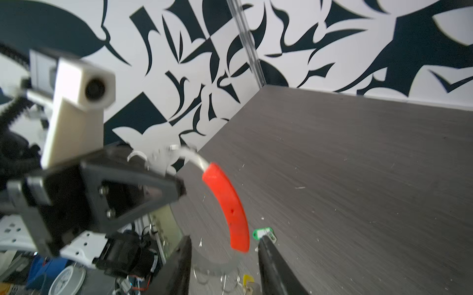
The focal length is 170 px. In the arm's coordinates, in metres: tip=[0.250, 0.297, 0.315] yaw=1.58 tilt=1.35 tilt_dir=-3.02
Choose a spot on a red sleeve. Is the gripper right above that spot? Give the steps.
Red sleeve: pixel (228, 204)
Where the gripper would land: below the image
Gap right in the image ≈ -0.007 m
Gap up in the image ≈ 0.037 m
Image right, in the arm's axes = (cos(yaw), sin(yaw)) = (cos(1.58), sin(1.58)) = (-0.009, 1.000)
Image up, in the arm's axes = (-sin(yaw), cos(yaw)) = (-1.000, -0.009)
Move = gap right * image right + gap up * image up = -0.007 * (-0.009, 1.000) + 0.037 * (-1.000, -0.009) = (-0.037, -0.007) m
Goal = tip + move = (0.250, 0.297) + (-0.037, -0.007) = (0.213, 0.290) m
Length of the move = sqrt((-0.037)^2 + (-0.007)^2) = 0.038 m
Lined up (within 0.02 m)? 0.038 >= 0.02, so no
